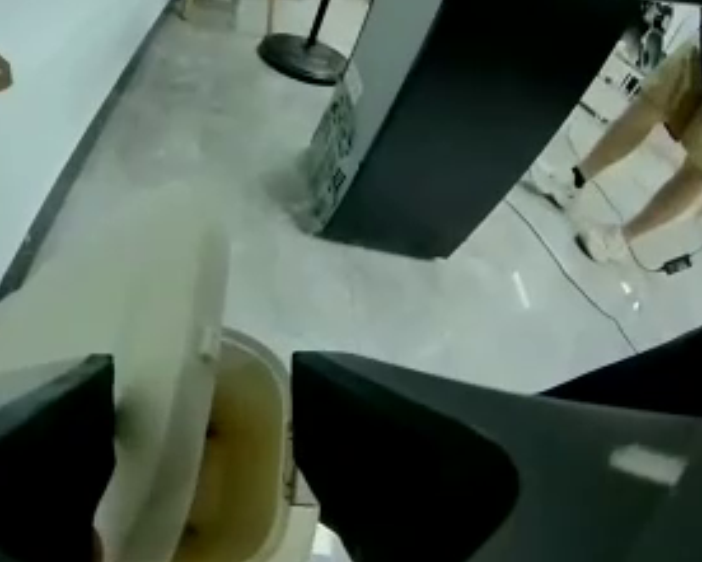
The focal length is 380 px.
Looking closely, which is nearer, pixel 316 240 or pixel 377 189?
pixel 377 189

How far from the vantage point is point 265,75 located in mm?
1284

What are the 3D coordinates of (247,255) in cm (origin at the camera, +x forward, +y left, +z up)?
(84.6, 22.4, 5.2)

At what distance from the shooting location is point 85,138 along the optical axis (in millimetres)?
778

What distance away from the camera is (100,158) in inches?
30.58

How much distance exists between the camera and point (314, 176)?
1.010 metres

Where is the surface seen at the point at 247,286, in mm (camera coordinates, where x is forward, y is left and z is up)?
(810, 212, -15)

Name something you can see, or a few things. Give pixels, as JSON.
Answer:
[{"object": "bin", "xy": [240, 459]}, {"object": "lid", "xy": [161, 372]}]

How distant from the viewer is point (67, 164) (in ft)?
2.354

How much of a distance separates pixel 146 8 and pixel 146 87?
0.889 feet

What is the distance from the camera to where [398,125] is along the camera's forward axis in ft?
2.313

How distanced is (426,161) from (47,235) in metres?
0.803

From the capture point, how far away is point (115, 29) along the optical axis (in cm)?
65.8

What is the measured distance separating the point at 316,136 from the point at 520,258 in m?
0.735

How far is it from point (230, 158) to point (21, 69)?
0.643 metres

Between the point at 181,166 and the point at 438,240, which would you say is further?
the point at 438,240

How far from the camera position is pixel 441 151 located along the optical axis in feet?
2.535

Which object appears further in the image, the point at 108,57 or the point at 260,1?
the point at 260,1
